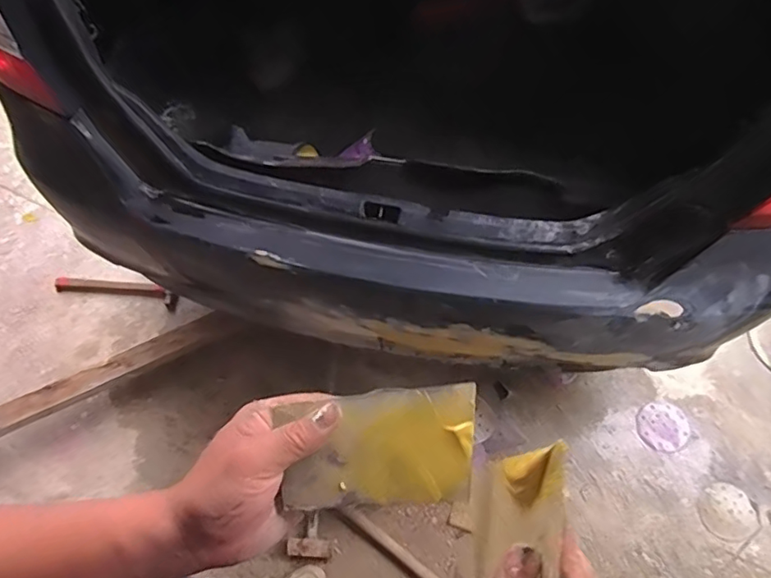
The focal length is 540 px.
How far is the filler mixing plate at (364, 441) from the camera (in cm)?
36.3
